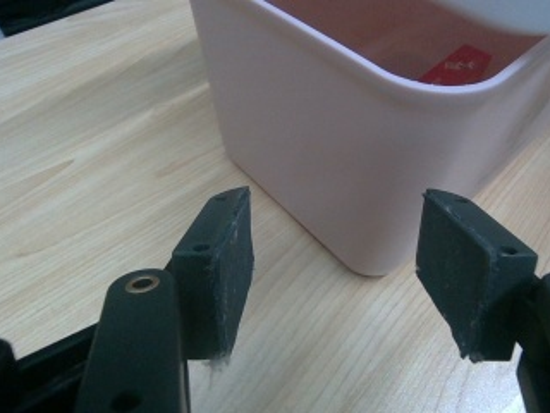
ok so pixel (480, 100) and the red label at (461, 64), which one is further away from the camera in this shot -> The red label at (461, 64)
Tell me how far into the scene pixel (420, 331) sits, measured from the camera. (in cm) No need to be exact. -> 19 cm
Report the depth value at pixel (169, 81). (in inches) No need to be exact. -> 13 in
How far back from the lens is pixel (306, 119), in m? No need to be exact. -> 0.16 m
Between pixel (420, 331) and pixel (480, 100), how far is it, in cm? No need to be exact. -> 12 cm
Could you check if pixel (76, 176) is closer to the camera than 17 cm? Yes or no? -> No
